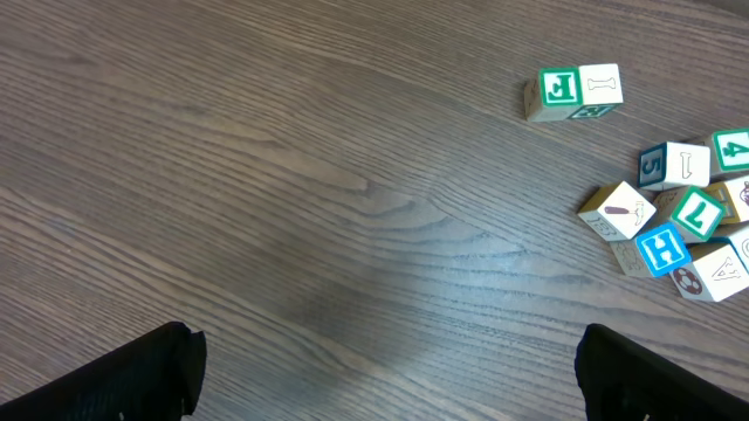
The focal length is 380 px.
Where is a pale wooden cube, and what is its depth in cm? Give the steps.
Pixel: (617, 211)
Edge pixels: (598, 232), (636, 190)
Span in pixels = sqrt((636 - 598)^2 + (232 - 190)^2) = 57 px
Actual span ≈ 3.8 cm
Depth = focal length * actual span / span in pixels = 380 * 3.8 / 57 = 25.3 cm
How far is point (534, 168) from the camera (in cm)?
30.0
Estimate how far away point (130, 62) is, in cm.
31.6
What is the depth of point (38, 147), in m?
0.308
